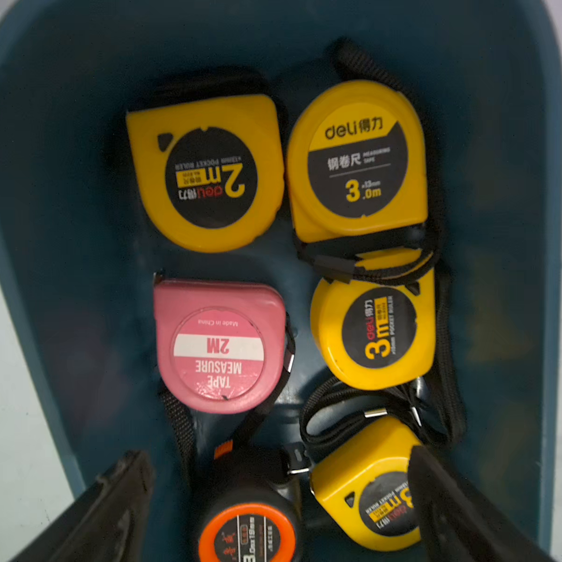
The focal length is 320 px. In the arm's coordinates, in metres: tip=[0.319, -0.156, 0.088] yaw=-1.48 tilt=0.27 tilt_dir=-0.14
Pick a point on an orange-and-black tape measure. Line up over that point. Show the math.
Orange-and-black tape measure: at (246, 528)
Spot straight below the gripper: (259, 374)
Offset right in the image ~ -0.007 m
Offset up in the image ~ -0.063 m
Image right, in the arm's axes = (cos(yaw), sin(yaw)) = (cos(-1.48), sin(-1.48)) = (0.091, -0.996)
Image up, in the arm's axes = (-sin(yaw), cos(yaw)) = (0.996, 0.091)
Move = offset right * image right + offset up * image up = -0.007 * (0.091, -0.996) + (-0.063) * (0.996, 0.091) = (-0.063, 0.001) m
Target = tip + move = (0.319, -0.156) + (-0.063, 0.001) = (0.256, -0.155) m
Distance to move = sqrt((-0.063)**2 + 0.001**2) = 0.063 m
Lined up already (within 0.02 m)? 0.063 >= 0.02, so no
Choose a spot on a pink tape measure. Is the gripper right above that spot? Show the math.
Pink tape measure: at (218, 346)
Spot straight below the gripper: (259, 374)
Offset right in the image ~ -0.018 m
Offset up in the image ~ 0.013 m
Image right, in the arm's axes = (cos(yaw), sin(yaw)) = (cos(-1.48), sin(-1.48)) = (0.091, -0.996)
Image up, in the arm's axes = (-sin(yaw), cos(yaw)) = (0.996, 0.091)
Move = offset right * image right + offset up * image up = -0.018 * (0.091, -0.996) + 0.013 * (0.996, 0.091) = (0.011, 0.019) m
Target = tip + move = (0.319, -0.156) + (0.011, 0.019) = (0.330, -0.137) m
Distance to move = sqrt(0.011**2 + 0.019**2) = 0.022 m
Lined up (within 0.02 m)? 0.022 >= 0.02, so no
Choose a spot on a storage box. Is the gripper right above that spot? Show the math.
Storage box: at (33, 204)
Spot straight below the gripper: (259, 374)
Offset right in the image ~ -0.072 m
Offset up in the image ~ 0.071 m
Image right, in the arm's axes = (cos(yaw), sin(yaw)) = (cos(-1.48), sin(-1.48)) = (0.091, -0.996)
Image up, in the arm's axes = (-sin(yaw), cos(yaw)) = (0.996, 0.091)
Move = offset right * image right + offset up * image up = -0.072 * (0.091, -0.996) + 0.071 * (0.996, 0.091) = (0.064, 0.078) m
Target = tip + move = (0.319, -0.156) + (0.064, 0.078) = (0.383, -0.078) m
Distance to move = sqrt(0.064**2 + 0.078**2) = 0.101 m
Lined up (within 0.02 m)? 0.101 >= 0.02, so no
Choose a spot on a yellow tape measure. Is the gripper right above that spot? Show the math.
Yellow tape measure: at (371, 492)
Spot straight below the gripper: (259, 374)
Offset right in the image ~ 0.052 m
Offset up in the image ~ -0.054 m
Image right, in the arm's axes = (cos(yaw), sin(yaw)) = (cos(-1.48), sin(-1.48)) = (0.091, -0.996)
Image up, in the arm's axes = (-sin(yaw), cos(yaw)) = (0.996, 0.091)
Move = offset right * image right + offset up * image up = 0.052 * (0.091, -0.996) + (-0.054) * (0.996, 0.091) = (-0.049, -0.057) m
Target = tip + move = (0.319, -0.156) + (-0.049, -0.057) = (0.270, -0.213) m
Distance to move = sqrt((-0.049)**2 + (-0.057)**2) = 0.075 m
Lined up (within 0.02 m)? 0.075 >= 0.02, so no
